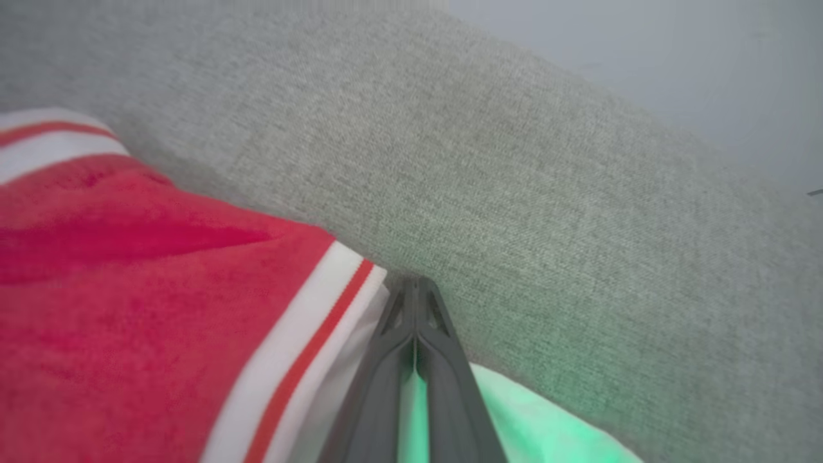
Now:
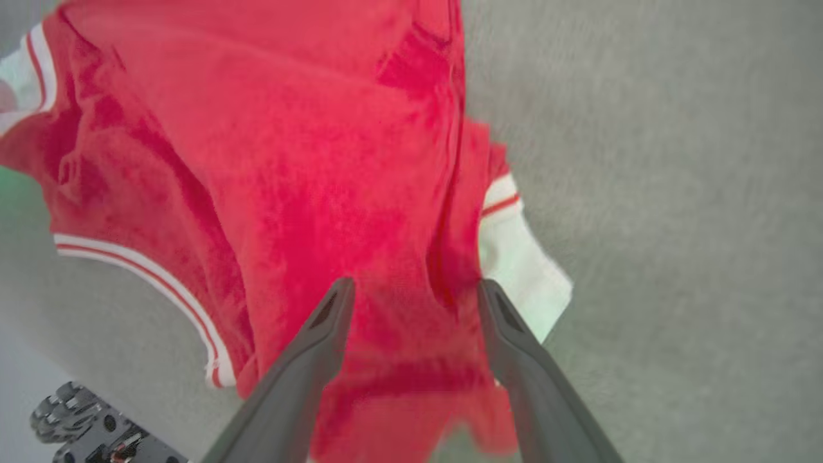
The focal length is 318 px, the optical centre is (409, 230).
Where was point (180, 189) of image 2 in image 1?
out of view
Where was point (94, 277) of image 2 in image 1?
out of view
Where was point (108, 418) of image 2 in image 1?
out of view
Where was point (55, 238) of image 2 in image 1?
out of view
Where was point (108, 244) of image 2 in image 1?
out of view
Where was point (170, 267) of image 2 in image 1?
out of view
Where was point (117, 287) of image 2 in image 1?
out of view
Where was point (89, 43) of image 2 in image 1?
out of view
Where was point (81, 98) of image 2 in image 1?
out of view
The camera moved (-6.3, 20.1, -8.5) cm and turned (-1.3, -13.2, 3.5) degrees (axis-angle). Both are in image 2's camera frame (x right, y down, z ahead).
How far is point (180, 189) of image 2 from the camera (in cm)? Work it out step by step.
Match in image 1: out of view, so can't triangulate
Depth by eye ~ 19.0 cm
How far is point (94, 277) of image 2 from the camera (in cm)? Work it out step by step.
Match in image 1: out of view, so can't triangulate
Depth by eye ~ 21.0 cm
